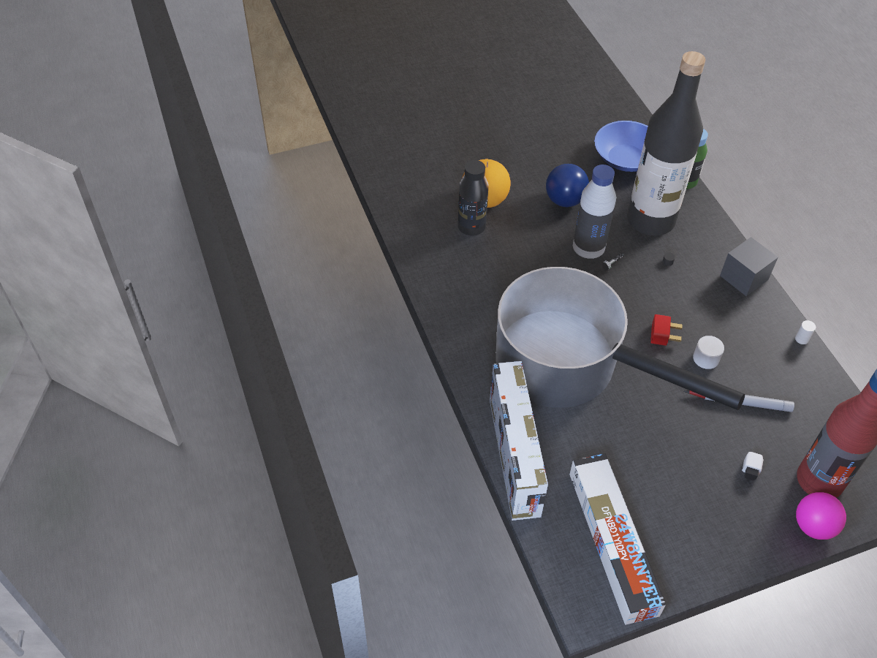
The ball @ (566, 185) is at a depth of 149 cm.
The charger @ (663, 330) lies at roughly 136 cm from the camera.
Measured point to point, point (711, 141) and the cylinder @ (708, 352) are 146 cm apart.
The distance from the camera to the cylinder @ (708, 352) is 134 cm.
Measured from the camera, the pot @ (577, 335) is 138 cm away.
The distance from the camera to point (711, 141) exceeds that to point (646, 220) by 116 cm.
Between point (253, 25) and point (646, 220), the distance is 121 cm.
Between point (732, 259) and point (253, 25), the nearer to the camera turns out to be point (732, 259).
